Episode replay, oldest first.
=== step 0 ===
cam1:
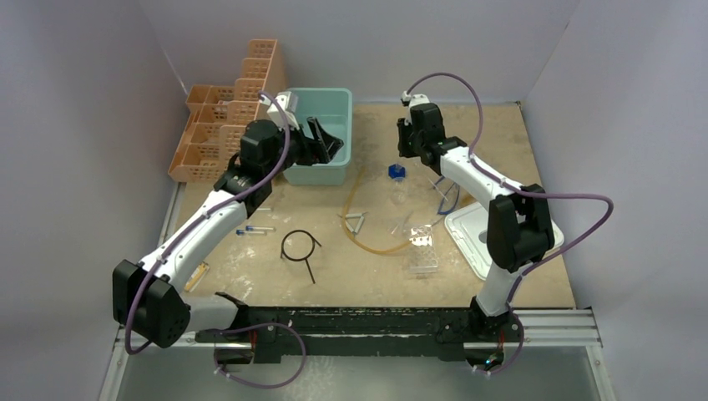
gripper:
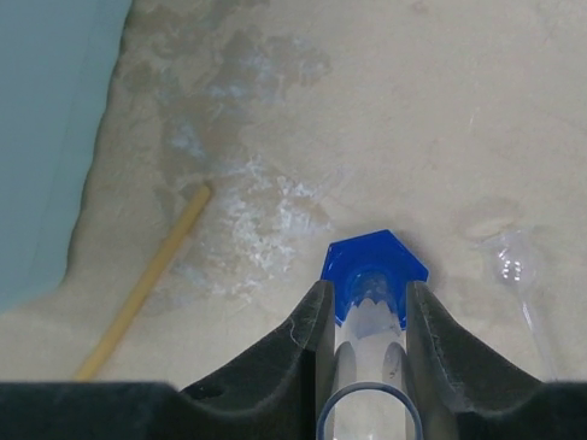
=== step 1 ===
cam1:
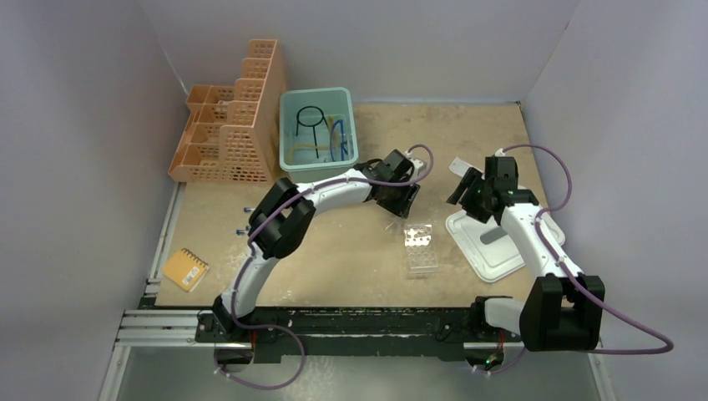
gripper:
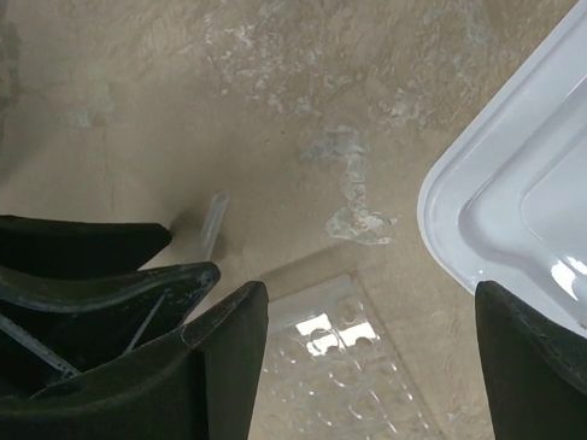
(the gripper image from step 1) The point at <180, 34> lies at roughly 10.4 in from the camera.
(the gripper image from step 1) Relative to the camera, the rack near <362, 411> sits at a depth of 11.3 in.
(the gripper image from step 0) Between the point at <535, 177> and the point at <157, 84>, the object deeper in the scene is the point at <157, 84>.
